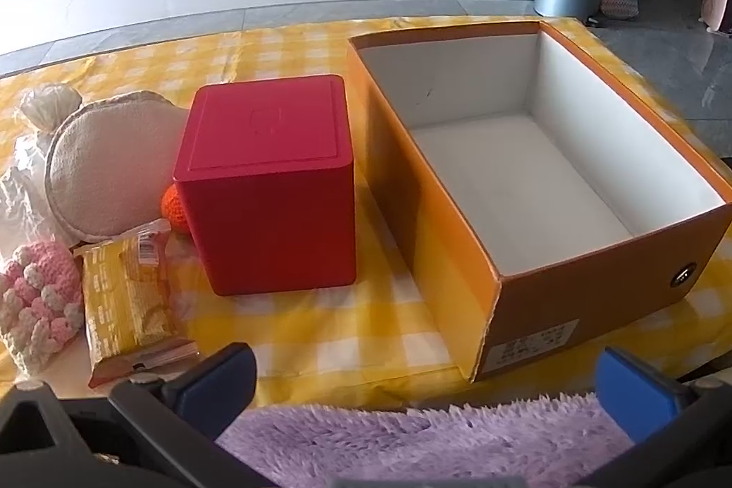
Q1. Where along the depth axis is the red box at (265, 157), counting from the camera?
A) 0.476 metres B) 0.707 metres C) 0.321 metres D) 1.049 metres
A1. C) 0.321 metres

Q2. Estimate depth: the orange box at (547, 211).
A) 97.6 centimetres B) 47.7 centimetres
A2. B) 47.7 centimetres

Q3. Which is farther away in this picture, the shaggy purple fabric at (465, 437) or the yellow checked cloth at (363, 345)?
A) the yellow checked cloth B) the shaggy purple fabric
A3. A) the yellow checked cloth

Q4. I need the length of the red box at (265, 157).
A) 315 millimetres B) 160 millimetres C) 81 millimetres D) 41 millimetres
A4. B) 160 millimetres

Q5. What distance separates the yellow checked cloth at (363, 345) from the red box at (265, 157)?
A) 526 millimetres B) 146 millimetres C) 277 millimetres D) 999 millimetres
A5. B) 146 millimetres

